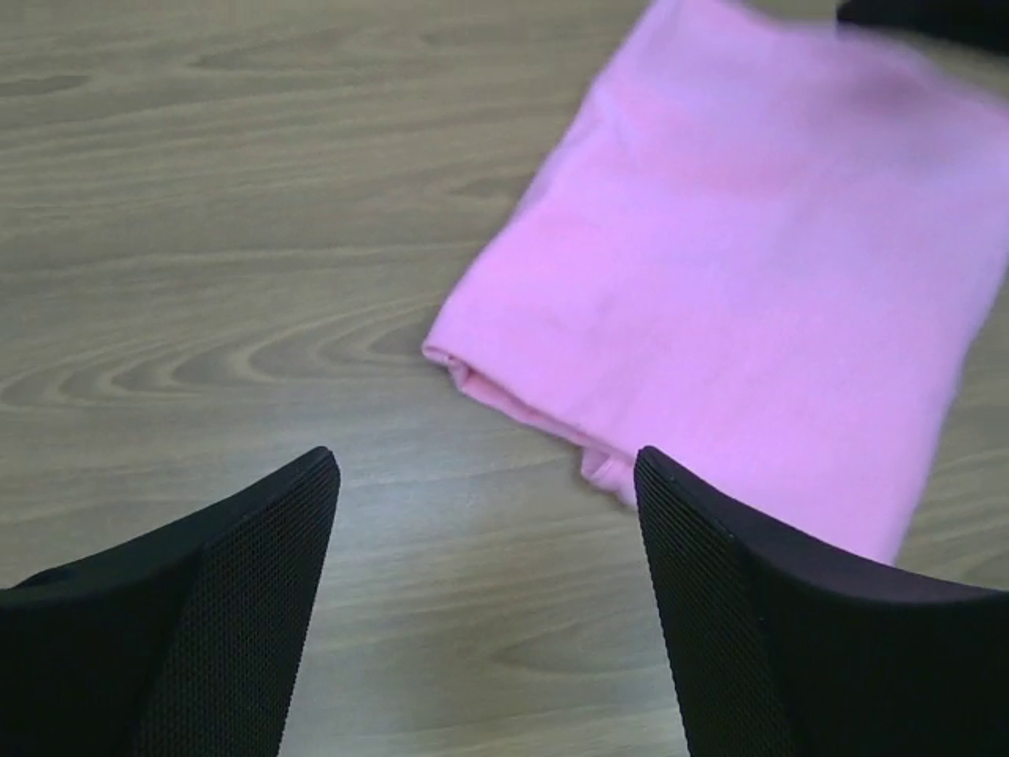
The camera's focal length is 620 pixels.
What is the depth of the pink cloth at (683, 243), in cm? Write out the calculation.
Real span ≈ 22.9 cm
Edges: (531, 186), (965, 349)
Span in the image = √((965 − 531)² + (349 − 186)²) = 464 px
Depth = focal length × real span / span in the image = 620 × 22.9 / 464 = 30.6 cm
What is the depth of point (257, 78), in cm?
31.9
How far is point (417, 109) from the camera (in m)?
0.319
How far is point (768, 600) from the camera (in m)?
0.075
